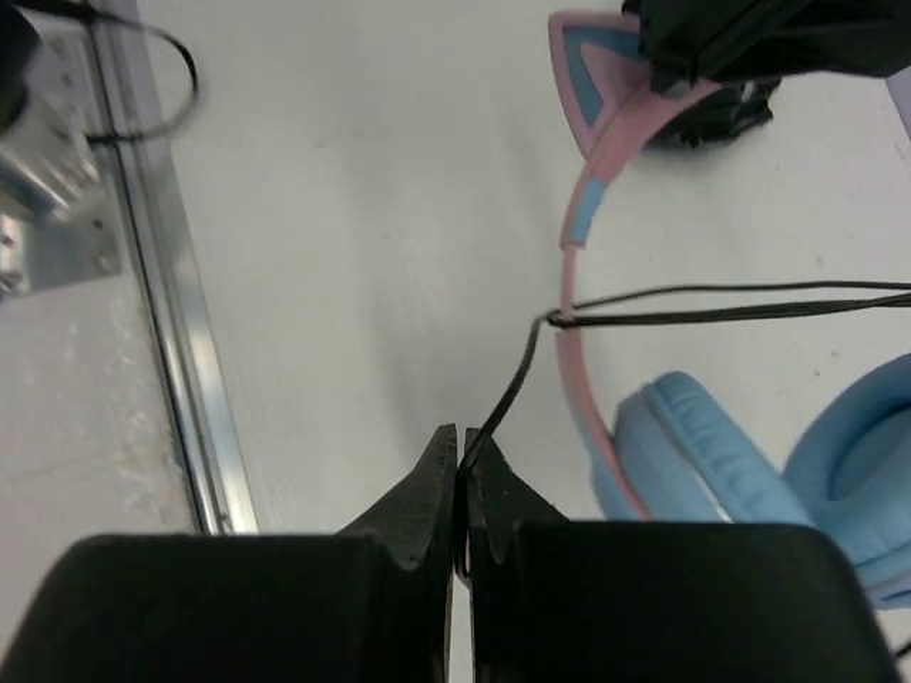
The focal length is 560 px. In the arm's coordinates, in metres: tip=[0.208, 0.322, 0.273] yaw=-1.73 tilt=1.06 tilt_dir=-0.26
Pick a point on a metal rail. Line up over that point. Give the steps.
Metal rail: pixel (157, 285)
Spot straight below the gripper: (393, 452)
Offset right in the picture ≈ -0.179 m
Offset up in the picture ≈ 0.124 m
Picture right, in the arm's axes = (cos(yaw), sin(yaw)) = (cos(-1.73), sin(-1.73)) = (-0.159, -0.987)
Picture up, in the arm's axes = (-sin(yaw), cos(yaw)) = (0.987, -0.159)
Move = offset right × picture right + offset up × picture up = -0.179 × (-0.159, -0.987) + 0.124 × (0.987, -0.159) = (0.151, 0.157) m
Goal = tip + move = (0.208, 0.322) + (0.151, 0.157) = (0.359, 0.479) m
Length of the move = √(0.151² + 0.157²) = 0.218 m
Lined up already (within 0.02 m)? 0.218 ≥ 0.02, so no
